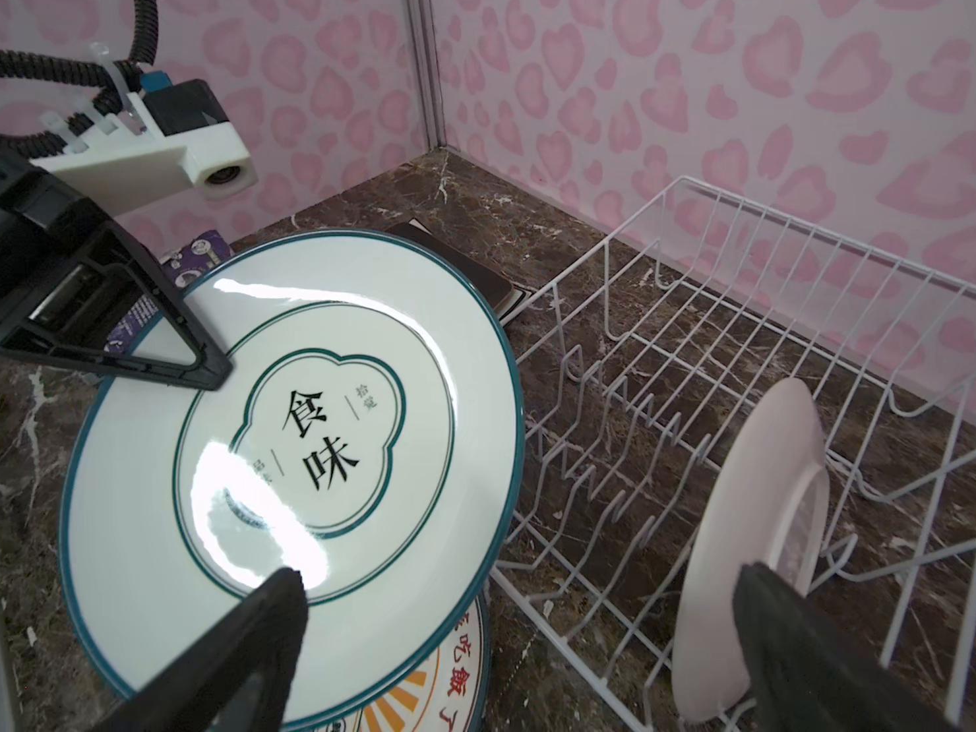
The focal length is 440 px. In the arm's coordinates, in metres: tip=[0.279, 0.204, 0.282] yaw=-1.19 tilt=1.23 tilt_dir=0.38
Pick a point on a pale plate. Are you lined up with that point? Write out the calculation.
Pale plate: pixel (342, 469)
Spot straight below the gripper: (520, 725)
Offset right in the image ≈ -0.078 m
Offset up in the image ≈ 0.070 m
Image right, in the arm's axes = (cos(yaw), sin(yaw)) = (cos(-1.19), sin(-1.19)) = (0.372, -0.928)
Image up, in the arm's axes = (-sin(yaw), cos(yaw)) = (0.928, 0.372)
Move = offset right × image right + offset up × image up = -0.078 × (0.372, -0.928) + 0.070 × (0.928, 0.372) = (0.036, 0.098) m
Goal = tip + move = (0.279, 0.204) + (0.036, 0.098) = (0.315, 0.302) m
Length of the move = √(0.036² + 0.098²) = 0.104 m
Lined up (within 0.02 m)? 0.104 ≥ 0.02, so no
